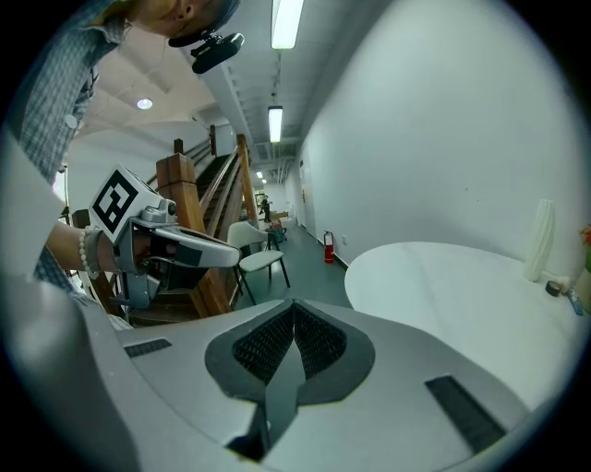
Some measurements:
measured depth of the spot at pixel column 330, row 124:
142 cm
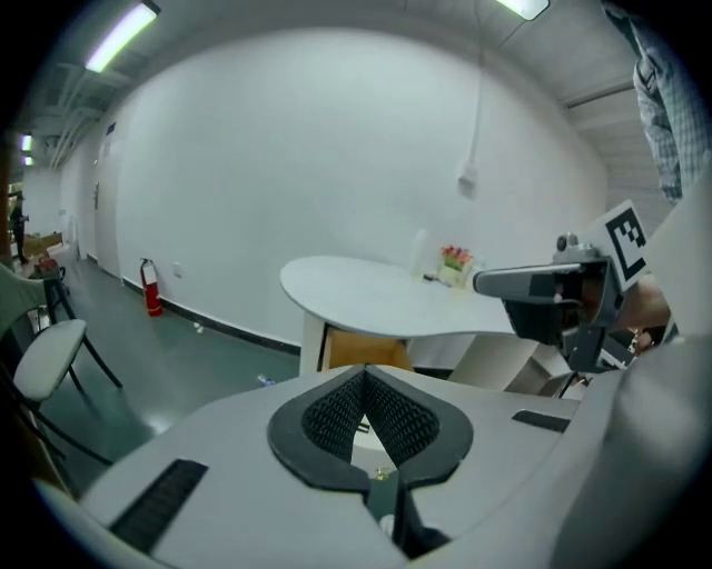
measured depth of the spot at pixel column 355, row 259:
80 cm
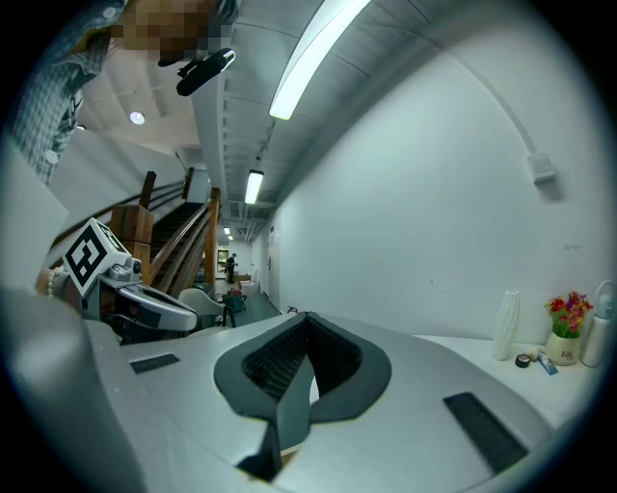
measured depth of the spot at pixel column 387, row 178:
76 cm
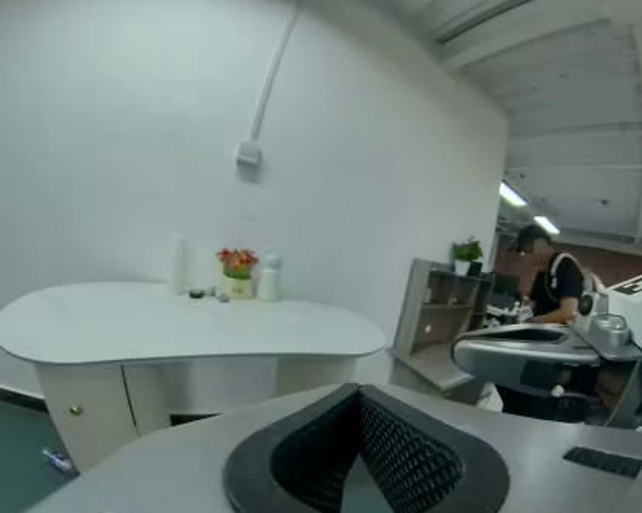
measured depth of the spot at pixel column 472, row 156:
147 cm
